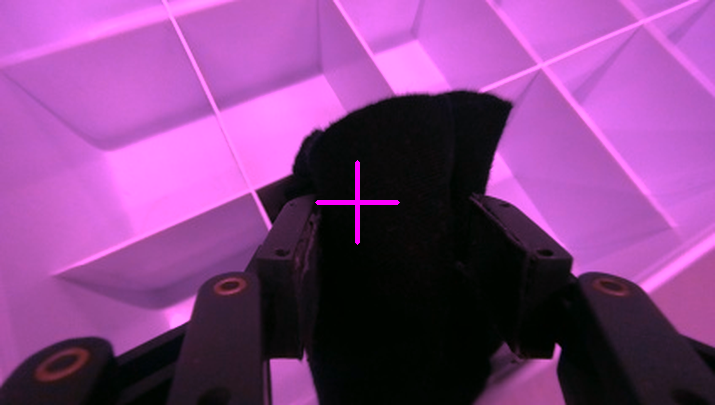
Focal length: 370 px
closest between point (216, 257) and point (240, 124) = point (216, 257)
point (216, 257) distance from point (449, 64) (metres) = 0.152
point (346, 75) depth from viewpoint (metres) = 0.168
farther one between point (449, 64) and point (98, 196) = point (449, 64)
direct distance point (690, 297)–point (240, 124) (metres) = 0.237
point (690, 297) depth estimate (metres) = 0.176
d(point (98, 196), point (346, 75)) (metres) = 0.118
